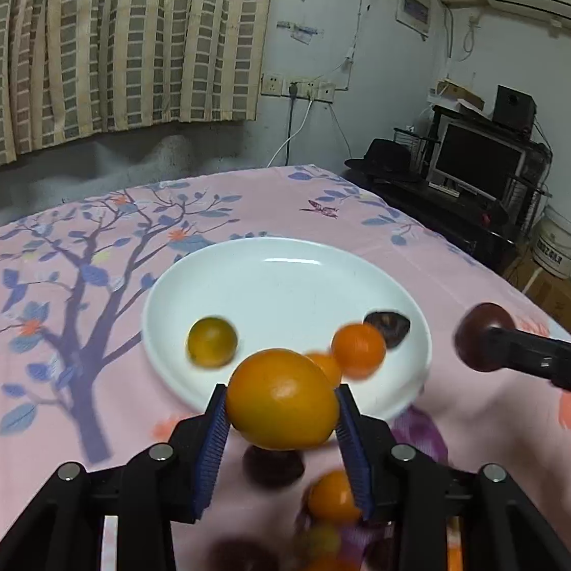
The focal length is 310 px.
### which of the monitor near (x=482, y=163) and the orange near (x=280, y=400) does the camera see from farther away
monitor

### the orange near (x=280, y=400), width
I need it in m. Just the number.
0.039

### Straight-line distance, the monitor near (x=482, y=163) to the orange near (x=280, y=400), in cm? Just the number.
153.9

